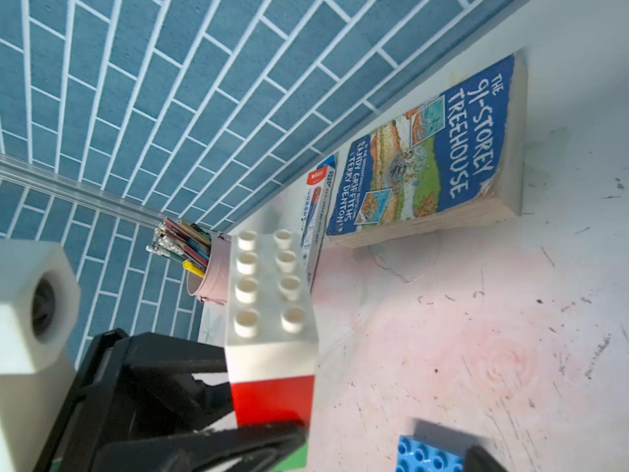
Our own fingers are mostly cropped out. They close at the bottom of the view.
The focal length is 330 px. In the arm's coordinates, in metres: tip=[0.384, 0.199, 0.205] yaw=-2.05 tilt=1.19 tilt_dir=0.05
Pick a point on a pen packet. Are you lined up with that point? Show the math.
Pen packet: pixel (315, 213)
Spot straight below the gripper: (572, 461)
Offset right in the picture ≈ -0.229 m
Offset up in the picture ≈ 0.290 m
Picture right, in the arm's axes = (cos(yaw), sin(yaw)) = (cos(-2.05), sin(-2.05)) = (-0.461, -0.887)
Picture up, in the arm's axes = (-sin(yaw), cos(yaw)) = (0.887, -0.461)
Move = offset right · picture right + offset up · picture up = -0.229 · (-0.461, -0.887) + 0.290 · (0.887, -0.461) = (0.363, 0.069) m
Target = tip + move = (0.384, 0.199) + (0.363, 0.069) = (0.747, 0.268) m
Distance to move = √(0.363² + 0.069²) = 0.369 m
Lined up (within 0.02 m)? 0.369 ≥ 0.02, so no
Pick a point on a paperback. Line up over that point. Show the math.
Paperback: pixel (430, 156)
Spot straight below the gripper: (572, 461)
Offset right in the picture ≈ -0.037 m
Offset up in the picture ≈ 0.239 m
Picture right, in the arm's axes = (cos(yaw), sin(yaw)) = (cos(-2.05), sin(-2.05)) = (-0.461, -0.887)
Picture up, in the arm's axes = (-sin(yaw), cos(yaw)) = (0.887, -0.461)
Move = offset right · picture right + offset up · picture up = -0.037 · (-0.461, -0.887) + 0.239 · (0.887, -0.461) = (0.229, -0.077) m
Target = tip + move = (0.384, 0.199) + (0.229, -0.077) = (0.613, 0.122) m
Distance to move = √(0.229² + (-0.077)²) = 0.242 m
Lined up to begin with (within 0.02 m)? 0.242 ≥ 0.02, so no
